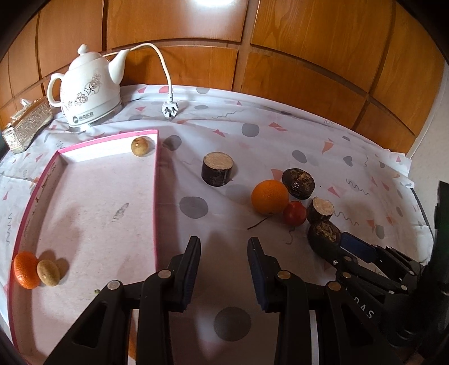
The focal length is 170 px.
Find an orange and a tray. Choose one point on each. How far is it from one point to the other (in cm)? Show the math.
Orange: at (270, 194), depth: about 16.9 cm
Tray: at (87, 218), depth: about 14.6 cm
Offset in the image plane: about 19.7 cm
Depth offset = 16.9 - 14.6 = 2.3 cm
Distance = sqrt(offset in the image plane^2 + depth offset^2) = sqrt(19.7^2 + 2.3^2) = 19.8 cm
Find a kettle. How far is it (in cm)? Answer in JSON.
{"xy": [94, 100], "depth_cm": 23.5}
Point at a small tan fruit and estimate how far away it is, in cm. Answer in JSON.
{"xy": [139, 145], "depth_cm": 20.0}
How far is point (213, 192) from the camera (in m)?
0.20
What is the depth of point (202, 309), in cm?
11.6
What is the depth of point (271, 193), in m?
0.17
